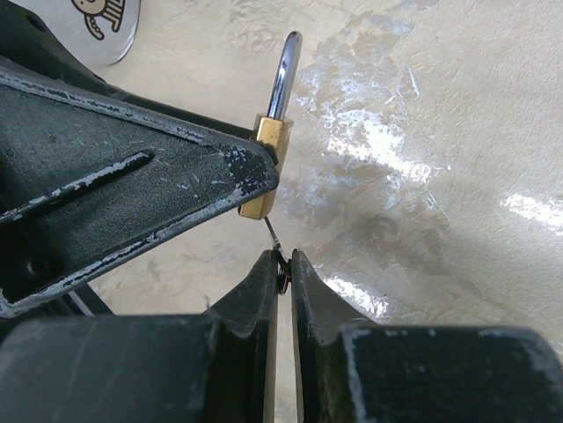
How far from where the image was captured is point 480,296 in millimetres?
174

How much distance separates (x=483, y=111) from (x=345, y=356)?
0.632ft

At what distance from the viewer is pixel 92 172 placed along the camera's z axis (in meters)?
0.096

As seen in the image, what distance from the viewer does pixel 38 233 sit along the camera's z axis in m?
0.099

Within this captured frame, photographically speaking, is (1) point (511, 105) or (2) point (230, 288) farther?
(2) point (230, 288)

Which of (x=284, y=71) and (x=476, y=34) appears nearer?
(x=284, y=71)

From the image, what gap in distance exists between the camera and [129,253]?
9.7 centimetres

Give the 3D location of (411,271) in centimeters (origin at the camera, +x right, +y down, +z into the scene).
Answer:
(6.9, 3.1, 19.4)

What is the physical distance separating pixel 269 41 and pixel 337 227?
16.2 cm

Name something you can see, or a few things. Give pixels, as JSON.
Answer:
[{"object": "key", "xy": [271, 234]}]

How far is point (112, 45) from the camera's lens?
387mm

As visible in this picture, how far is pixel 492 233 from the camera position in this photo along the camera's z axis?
6.85 inches

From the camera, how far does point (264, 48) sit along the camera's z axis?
278 millimetres

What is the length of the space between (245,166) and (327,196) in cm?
13.8

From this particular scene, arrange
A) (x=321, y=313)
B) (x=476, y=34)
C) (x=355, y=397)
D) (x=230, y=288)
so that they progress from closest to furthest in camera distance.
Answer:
(x=355, y=397) → (x=321, y=313) → (x=476, y=34) → (x=230, y=288)

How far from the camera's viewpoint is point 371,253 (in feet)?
0.686

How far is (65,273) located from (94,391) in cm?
8.6

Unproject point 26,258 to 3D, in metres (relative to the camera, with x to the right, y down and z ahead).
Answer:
(-0.074, 0.012, 0.096)
